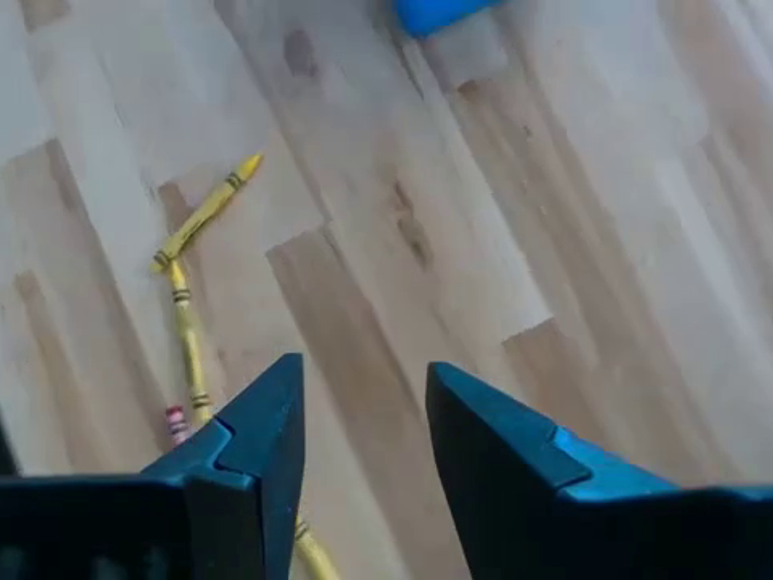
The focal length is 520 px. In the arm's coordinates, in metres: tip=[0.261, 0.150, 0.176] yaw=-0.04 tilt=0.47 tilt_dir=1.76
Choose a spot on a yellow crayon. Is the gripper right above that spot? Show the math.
Yellow crayon: at (240, 176)
Going straight down, the gripper lands at: (385, 353)
Gap right in the image ≈ -0.084 m
Gap up in the image ≈ 0.103 m
Image right, in the arm's axes = (cos(yaw), sin(yaw)) = (cos(-0.04), sin(-0.04)) = (0.999, -0.040)
Image up, in the arm's axes = (-sin(yaw), cos(yaw)) = (0.040, 0.999)
Move = gap right × image right + gap up × image up = -0.084 × (0.999, -0.040) + 0.103 × (0.040, 0.999) = (-0.080, 0.106) m
New position = tip + move = (0.261, 0.150) + (-0.080, 0.106) = (0.181, 0.256) m
Length of the move = √((-0.080)² + 0.106²) = 0.133 m
Lined up (within 0.02 m)? 0.133 ≥ 0.02, so no
